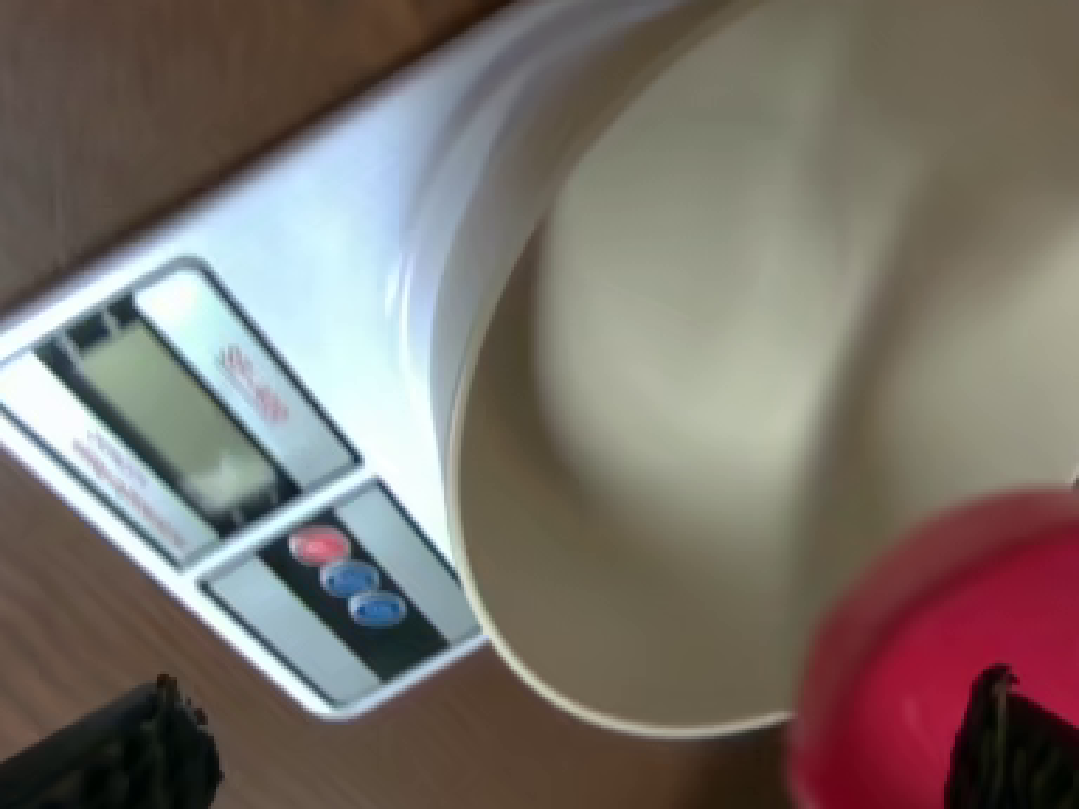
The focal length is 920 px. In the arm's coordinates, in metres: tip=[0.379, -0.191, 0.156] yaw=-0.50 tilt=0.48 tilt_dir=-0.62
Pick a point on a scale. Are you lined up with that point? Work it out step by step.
Scale: pixel (214, 389)
Going straight down, the gripper lands at: (295, 293)
Error right in the image: about -0.020 m
Error up in the image: about -0.021 m
Image right, in the arm's axes = (cos(yaw), sin(yaw)) = (cos(-0.50), sin(-0.50)) = (0.878, -0.479)
Image up, in the arm's axes = (-sin(yaw), cos(yaw)) = (0.479, 0.878)
Move = error right * image right + error up * image up = -0.020 * (0.878, -0.479) + (-0.021) * (0.479, 0.878) = (-0.028, -0.009) m
Target = tip + move = (0.379, -0.191) + (-0.028, -0.009) = (0.351, -0.200) m
Length of the move = sqrt((-0.028)^2 + (-0.009)^2) = 0.029 m
Lined up (within 0.02 m)? 0.029 >= 0.02, so no
